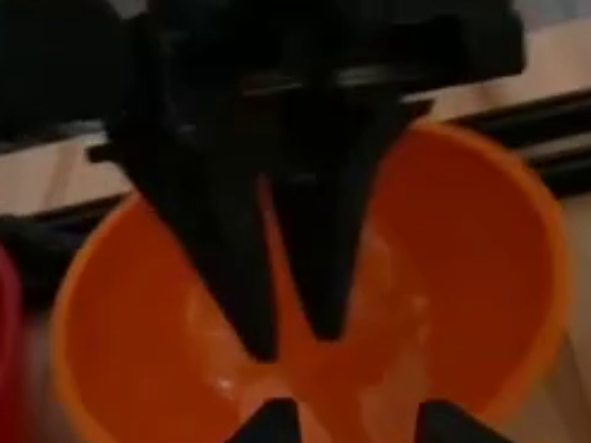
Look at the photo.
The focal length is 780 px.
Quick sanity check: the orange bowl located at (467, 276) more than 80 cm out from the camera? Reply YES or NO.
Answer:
NO.
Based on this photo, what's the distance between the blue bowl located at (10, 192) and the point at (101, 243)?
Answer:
Not in this picture.
